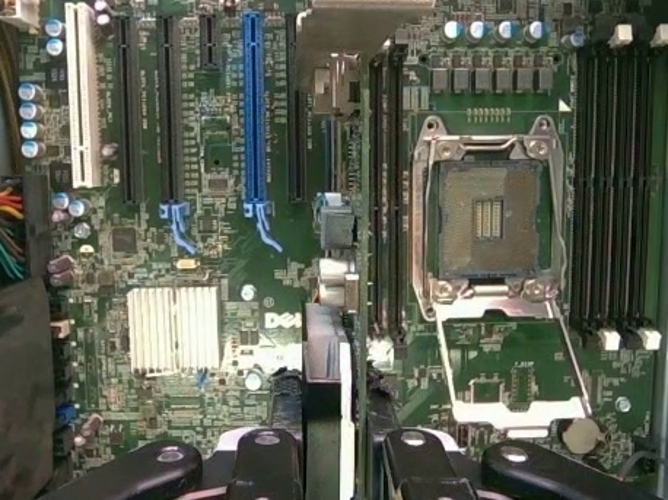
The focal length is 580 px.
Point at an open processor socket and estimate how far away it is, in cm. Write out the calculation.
Location: (492, 210)
Endpoints: (413, 284), (564, 268)
Apparent span = √((564 − 413)² + (284 − 268)²) = 152 px
Physical span ≈ 7.8 cm
Distance from the camera = focal length × physical span / apparent span = 580 × 7.8 / 152 = 29.8 cm
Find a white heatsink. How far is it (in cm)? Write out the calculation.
Location: (175, 330)
Endpoints: (129, 331), (219, 328)
Apparent span = √((219 − 129)² + (331 − 328)²) = 90 px
Physical span ≈ 4.5 cm
Distance from the camera = focal length × physical span / apparent span = 580 × 4.5 / 90 = 29.0 cm
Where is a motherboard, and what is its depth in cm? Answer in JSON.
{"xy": [185, 238], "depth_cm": 28.7}
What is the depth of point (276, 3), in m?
0.28
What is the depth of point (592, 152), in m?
0.29
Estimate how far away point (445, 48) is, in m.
0.28
